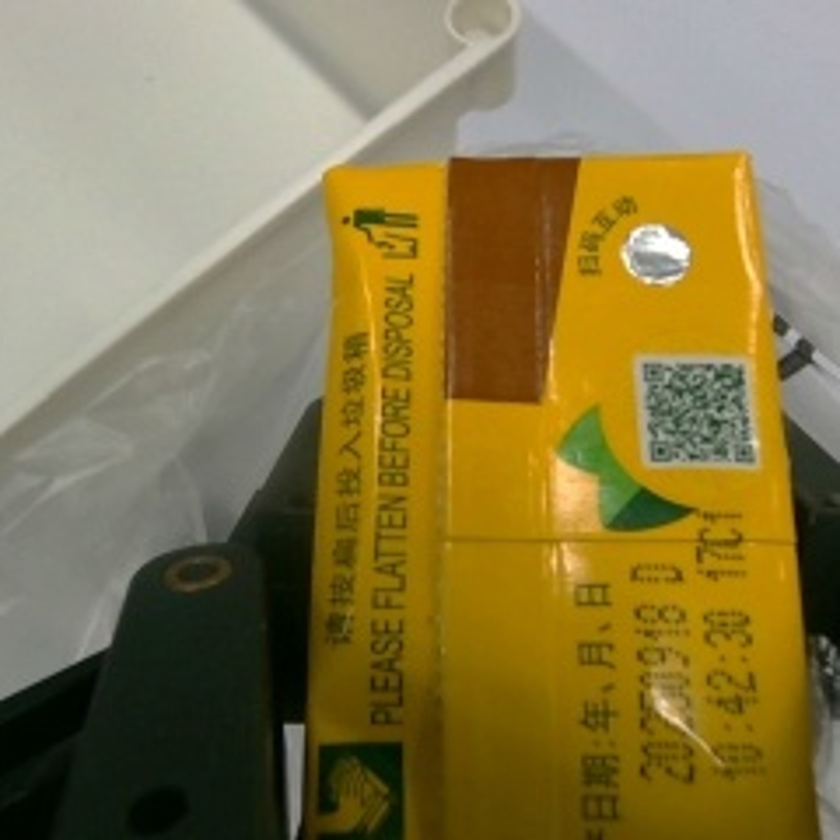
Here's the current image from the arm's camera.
To fit around the QR code, the fingers should spread 1cm.
Ranking the yellow carton and the white plastic tray by depth, the farther comes out as the white plastic tray.
The depth of the QR code is 8cm.
